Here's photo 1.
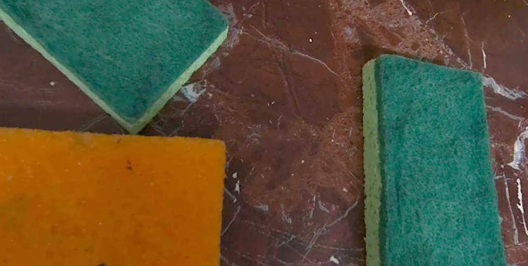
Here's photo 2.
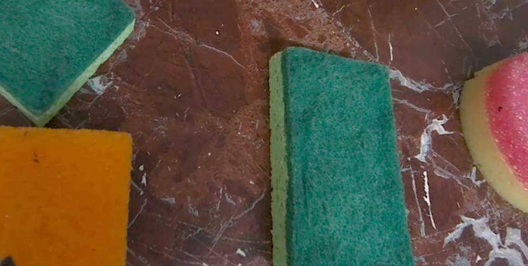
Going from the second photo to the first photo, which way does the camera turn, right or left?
left
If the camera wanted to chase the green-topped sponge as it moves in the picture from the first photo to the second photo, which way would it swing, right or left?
left
